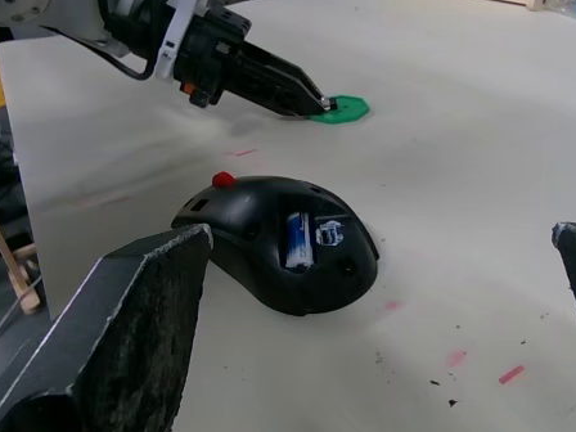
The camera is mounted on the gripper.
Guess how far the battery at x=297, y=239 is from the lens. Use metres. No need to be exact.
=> The camera is 0.22 m from the battery at x=297, y=239.
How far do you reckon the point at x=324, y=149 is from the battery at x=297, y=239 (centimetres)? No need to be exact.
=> It's about 13 cm.
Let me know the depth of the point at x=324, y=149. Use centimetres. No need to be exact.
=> That's 33 cm.
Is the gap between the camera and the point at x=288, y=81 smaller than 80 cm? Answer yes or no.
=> yes
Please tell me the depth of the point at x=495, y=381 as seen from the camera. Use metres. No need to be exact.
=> 0.17 m or so.
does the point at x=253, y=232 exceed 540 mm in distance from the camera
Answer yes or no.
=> no
